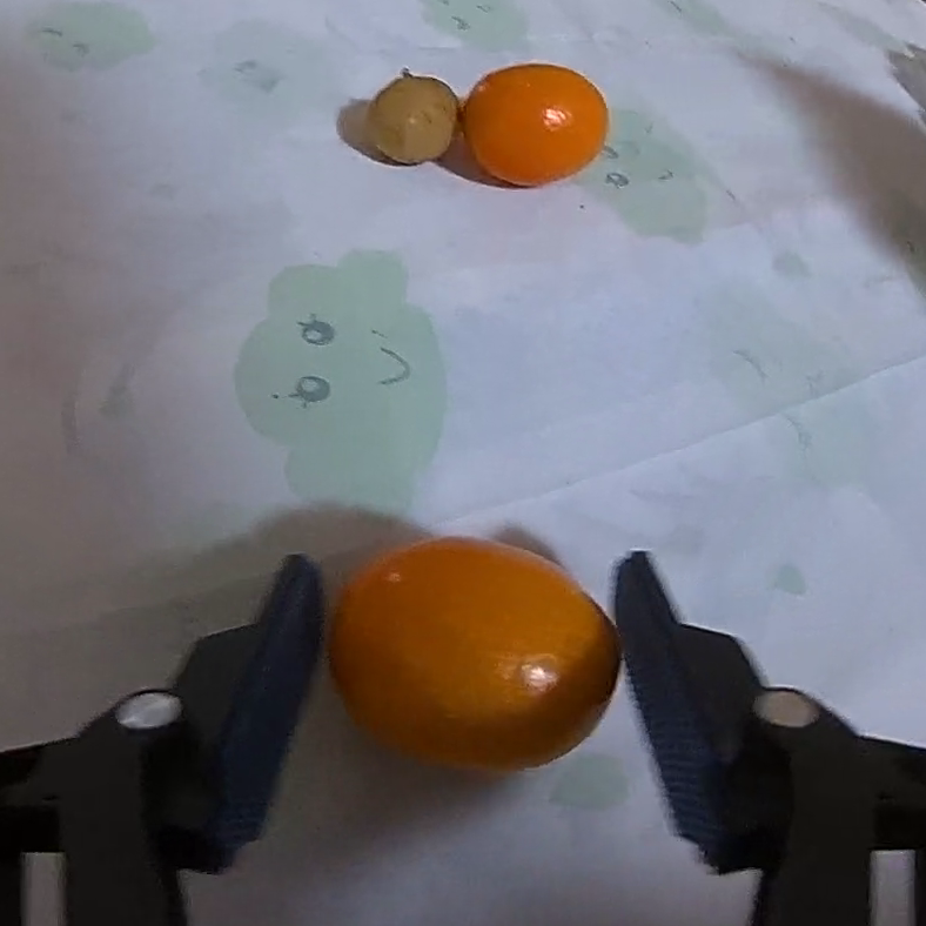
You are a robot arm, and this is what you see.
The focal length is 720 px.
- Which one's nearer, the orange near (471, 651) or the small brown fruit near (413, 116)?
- the orange
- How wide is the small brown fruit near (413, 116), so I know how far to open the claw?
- 2.4 centimetres
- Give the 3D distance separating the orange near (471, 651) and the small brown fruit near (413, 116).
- 14.5 centimetres
